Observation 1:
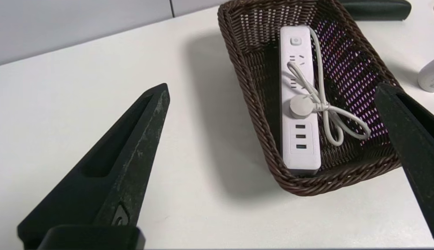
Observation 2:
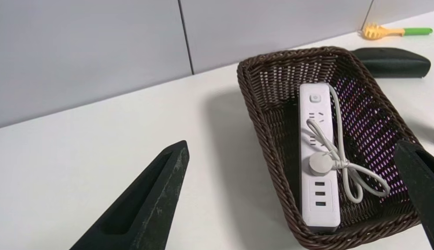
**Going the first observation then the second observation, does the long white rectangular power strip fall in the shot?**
yes

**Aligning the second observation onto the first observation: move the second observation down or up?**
up

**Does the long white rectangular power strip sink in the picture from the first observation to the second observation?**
yes

